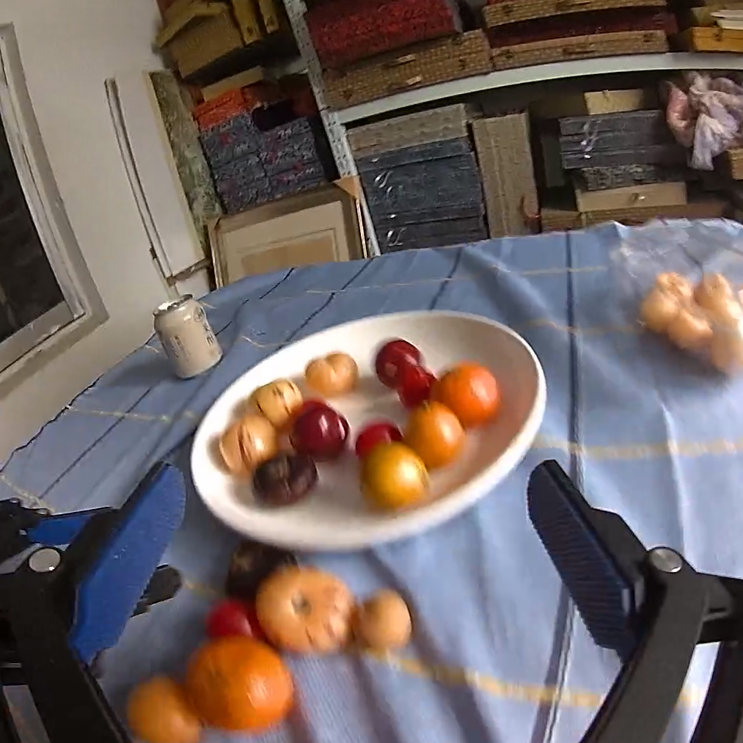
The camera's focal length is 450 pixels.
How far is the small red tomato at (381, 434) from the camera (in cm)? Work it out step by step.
Actual size ≈ 2.9 cm
Edges: (355, 446), (397, 427)
Size in the image = √((397 − 355)² + (446 − 427)²) = 46 px
Distance = focal length × actual size ÷ size in the image = 450 × 2.9 ÷ 46 = 28.4 cm
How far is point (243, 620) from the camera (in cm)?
18.4
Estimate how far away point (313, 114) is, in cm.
143.2
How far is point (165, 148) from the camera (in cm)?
152.6
